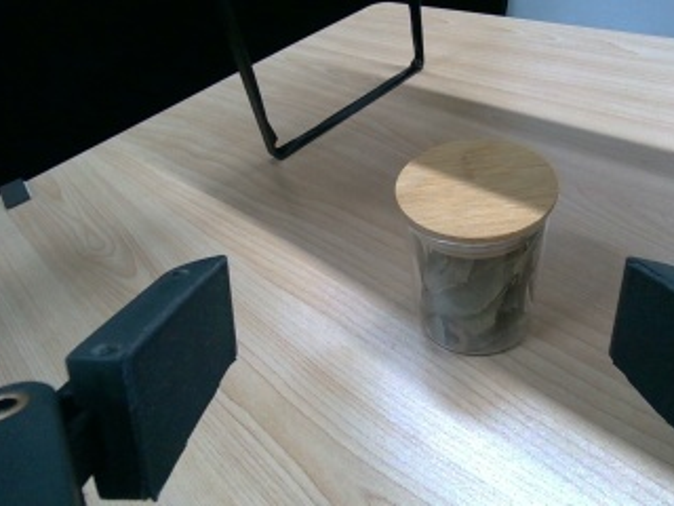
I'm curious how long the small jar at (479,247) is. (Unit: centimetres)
It's about 10.2 cm long.
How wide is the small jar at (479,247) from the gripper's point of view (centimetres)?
Around 5.7 cm, I'd say.
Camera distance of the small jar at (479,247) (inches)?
I'd estimate 7.0 in.
